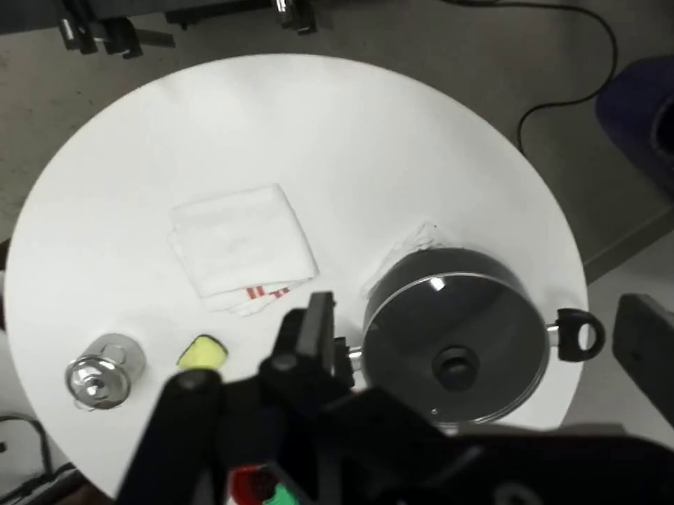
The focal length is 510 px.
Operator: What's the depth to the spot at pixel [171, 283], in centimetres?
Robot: 79.0 cm, roughly.
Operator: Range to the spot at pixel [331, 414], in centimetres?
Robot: 9.3 cm, roughly.
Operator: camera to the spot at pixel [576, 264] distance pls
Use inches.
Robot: The spot at pixel [576, 264] sits about 28.5 in away.
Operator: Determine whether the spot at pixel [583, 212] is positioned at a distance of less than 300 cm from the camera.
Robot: Yes
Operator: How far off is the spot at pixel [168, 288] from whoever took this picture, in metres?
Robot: It's 0.795 m away.
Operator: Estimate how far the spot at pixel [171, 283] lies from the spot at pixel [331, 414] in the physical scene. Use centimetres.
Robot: Around 73.9 cm, point to point.
